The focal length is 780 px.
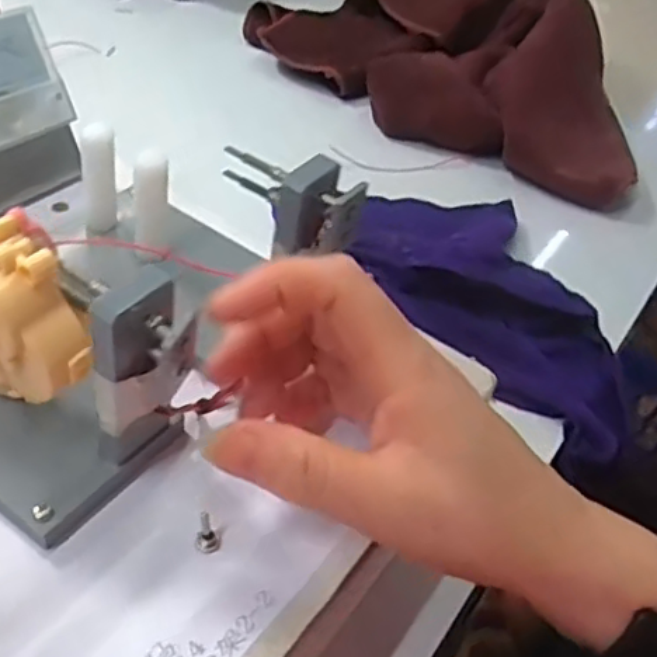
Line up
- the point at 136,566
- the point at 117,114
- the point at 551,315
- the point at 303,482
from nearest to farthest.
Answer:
the point at 303,482 < the point at 136,566 < the point at 551,315 < the point at 117,114

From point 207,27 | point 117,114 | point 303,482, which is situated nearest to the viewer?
point 303,482

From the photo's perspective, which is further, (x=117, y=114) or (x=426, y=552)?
(x=117, y=114)

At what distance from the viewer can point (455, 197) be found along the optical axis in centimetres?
57.9

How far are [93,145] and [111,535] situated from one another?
0.565ft

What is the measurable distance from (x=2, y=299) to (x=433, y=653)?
8.79 inches

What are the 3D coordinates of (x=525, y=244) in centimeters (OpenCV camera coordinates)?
(13.9, -5.9, 56.2)

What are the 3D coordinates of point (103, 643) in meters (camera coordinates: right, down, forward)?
(-0.070, 0.098, 0.239)

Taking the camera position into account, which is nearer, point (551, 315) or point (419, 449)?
point (419, 449)

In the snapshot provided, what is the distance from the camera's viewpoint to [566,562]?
25.2 cm

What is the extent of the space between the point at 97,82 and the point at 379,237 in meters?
0.263

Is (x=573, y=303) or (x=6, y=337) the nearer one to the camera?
(x=6, y=337)

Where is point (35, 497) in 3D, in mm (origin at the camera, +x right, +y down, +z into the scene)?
(-99, 57, 262)

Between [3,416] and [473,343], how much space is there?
268 mm

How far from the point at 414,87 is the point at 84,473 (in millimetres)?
434

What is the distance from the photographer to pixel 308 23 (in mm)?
706

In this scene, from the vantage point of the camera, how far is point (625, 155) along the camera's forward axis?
63.8 centimetres

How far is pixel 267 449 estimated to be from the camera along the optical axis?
0.234 metres

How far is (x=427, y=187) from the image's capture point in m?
0.580

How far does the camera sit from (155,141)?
559 mm

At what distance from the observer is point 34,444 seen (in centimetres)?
27.6

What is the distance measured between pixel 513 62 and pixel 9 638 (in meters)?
0.541

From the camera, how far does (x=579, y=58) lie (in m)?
0.650
